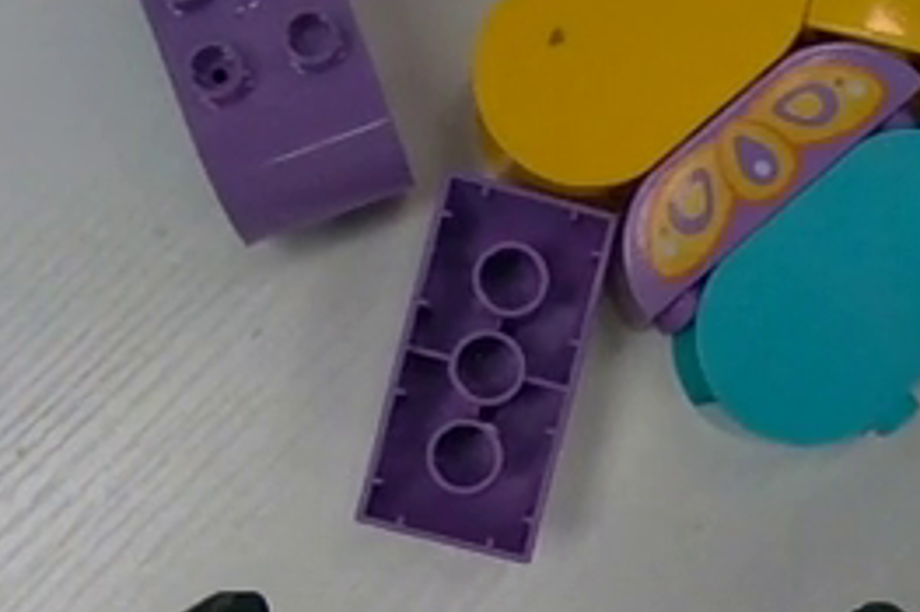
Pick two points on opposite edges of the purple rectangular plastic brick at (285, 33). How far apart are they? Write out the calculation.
True span ≈ 3.1 cm
Opposite edges: (168, 76), (352, 10)
Span in pixels = √((352 - 168)² + (76 - 10)²) = 195 px
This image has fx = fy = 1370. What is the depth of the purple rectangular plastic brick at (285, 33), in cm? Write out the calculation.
Distance from the camera = focal length · true span / span in pixels = 1370 · 3.1 / 195 = 21.8 cm
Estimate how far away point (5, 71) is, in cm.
25.0
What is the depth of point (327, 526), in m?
0.26
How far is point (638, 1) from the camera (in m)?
0.23
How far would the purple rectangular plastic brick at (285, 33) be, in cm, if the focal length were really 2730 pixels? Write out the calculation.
Distance from the camera = focal length · true span / span in pixels = 2730 · 3.1 / 195 = 43.4 cm
